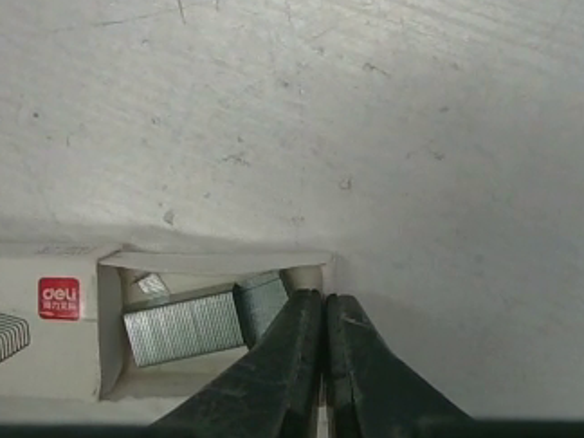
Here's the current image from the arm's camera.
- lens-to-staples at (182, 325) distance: 16 cm
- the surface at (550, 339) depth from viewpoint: 15 cm
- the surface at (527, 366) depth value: 15 cm
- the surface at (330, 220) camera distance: 15 cm
